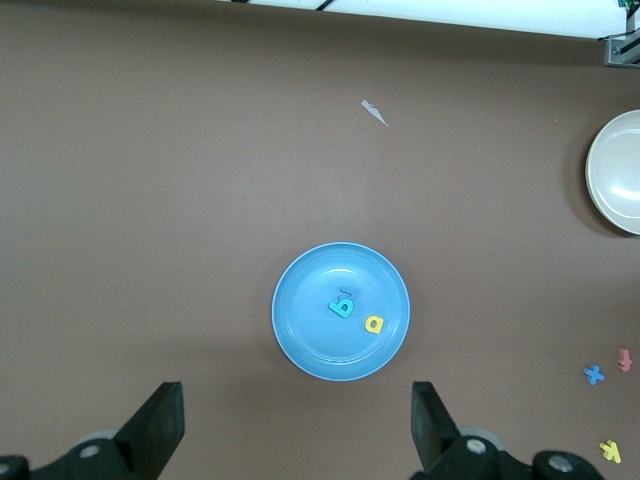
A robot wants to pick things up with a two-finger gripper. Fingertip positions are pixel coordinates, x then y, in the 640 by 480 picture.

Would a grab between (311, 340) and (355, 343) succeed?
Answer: No

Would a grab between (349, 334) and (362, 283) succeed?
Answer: No

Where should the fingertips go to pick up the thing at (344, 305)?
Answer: [[335, 285], [349, 328]]

